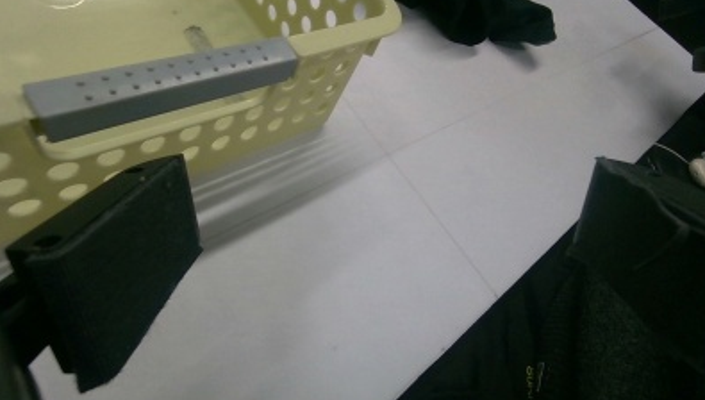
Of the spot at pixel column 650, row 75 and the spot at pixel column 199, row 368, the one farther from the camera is the spot at pixel column 650, row 75.
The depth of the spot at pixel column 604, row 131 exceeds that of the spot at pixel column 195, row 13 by 11.0 cm.
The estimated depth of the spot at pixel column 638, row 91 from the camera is 42.1 cm.
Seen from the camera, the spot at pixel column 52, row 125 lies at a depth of 10.0 cm.
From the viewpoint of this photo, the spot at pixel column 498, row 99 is 31.5 cm away.
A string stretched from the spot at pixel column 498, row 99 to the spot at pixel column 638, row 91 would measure 22.7 cm.
